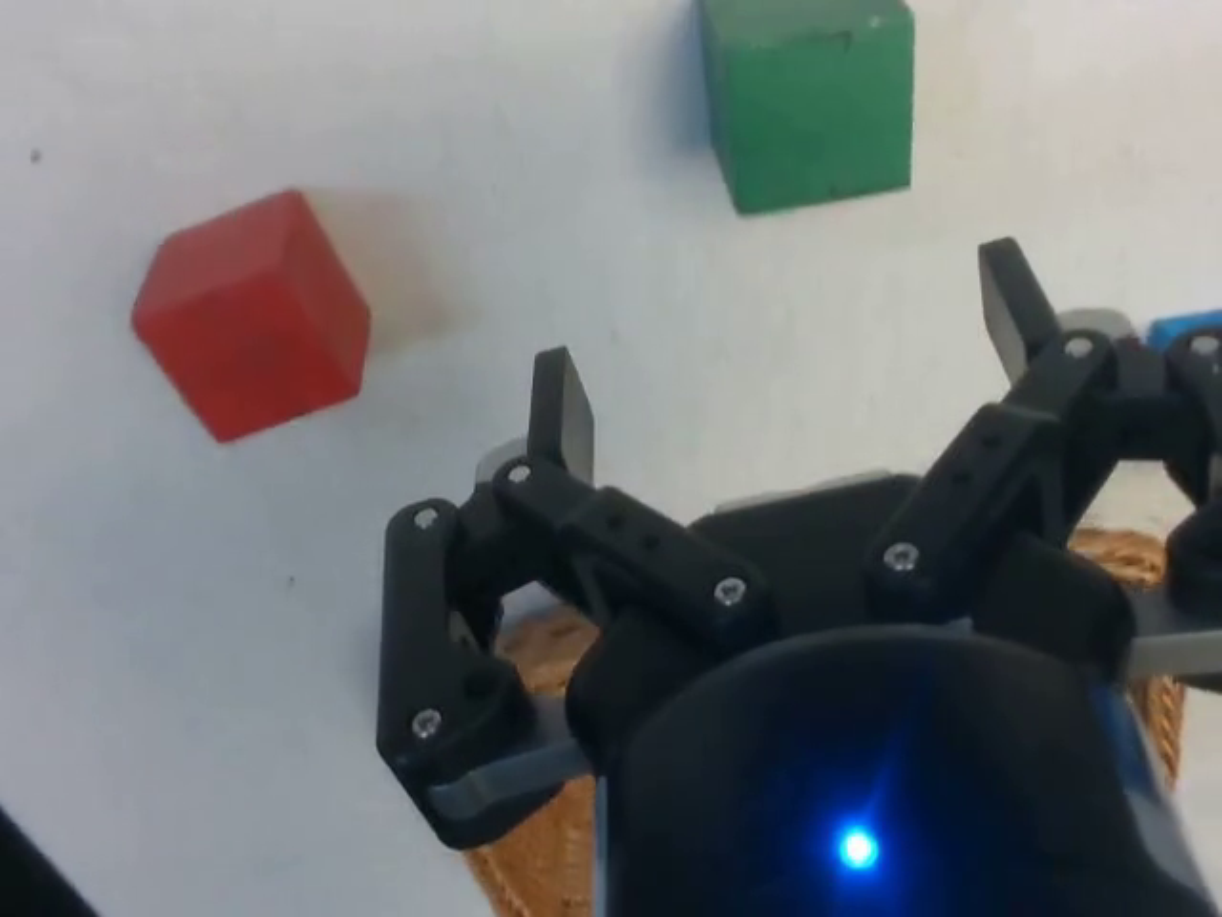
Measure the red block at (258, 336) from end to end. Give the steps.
Physical size ≈ 6.6 cm
Edges: (212, 221), (291, 417)
Size in pixels = √((291 - 212)² + (417 - 221)²) = 211 px
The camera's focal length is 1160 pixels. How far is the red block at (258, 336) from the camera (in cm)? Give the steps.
Depth = focal length · physical size / size in pixels = 1160 · 6.6 / 211 = 36.3 cm
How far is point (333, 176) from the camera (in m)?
0.363
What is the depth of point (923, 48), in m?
0.355
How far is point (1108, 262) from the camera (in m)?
0.408
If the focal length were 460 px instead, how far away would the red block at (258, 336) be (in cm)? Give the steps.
Depth = focal length · physical size / size in pixels = 460 · 6.6 / 211 = 14.4 cm
